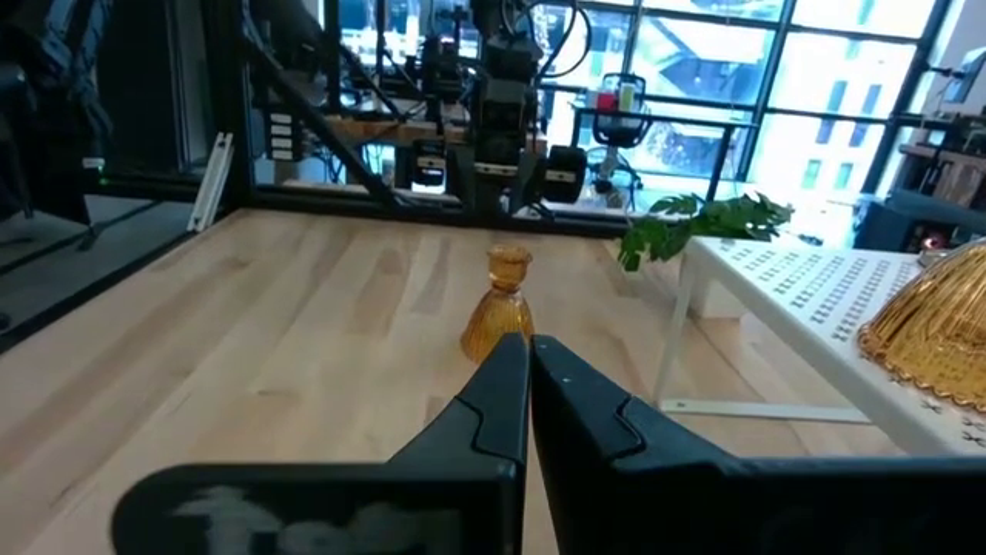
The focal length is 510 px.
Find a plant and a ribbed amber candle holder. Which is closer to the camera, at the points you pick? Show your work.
Plant: at (737, 218), depth ≈ 48.9 cm
Ribbed amber candle holder: at (922, 338), depth ≈ 19.7 cm
Depths: 19.7 < 48.9
Closer to the camera: ribbed amber candle holder
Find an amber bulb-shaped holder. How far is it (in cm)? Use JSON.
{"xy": [501, 315], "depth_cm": 42.7}
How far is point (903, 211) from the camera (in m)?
3.063
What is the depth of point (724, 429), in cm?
37.8
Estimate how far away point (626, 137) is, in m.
3.275
